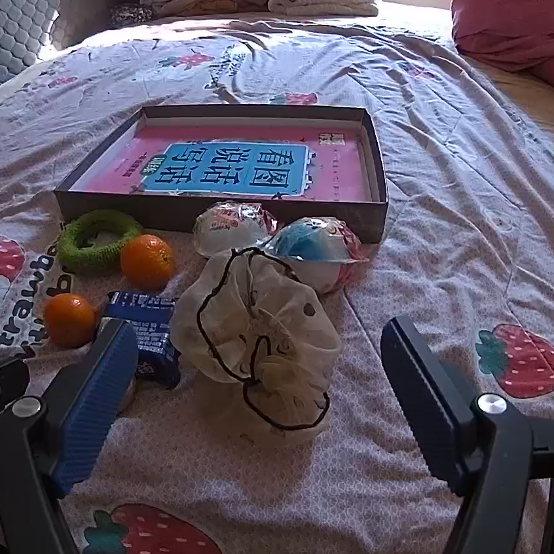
Q: The white drawstring pouch located at <253, 328>: how wide? [centimetres] Number only.
A: 7.2
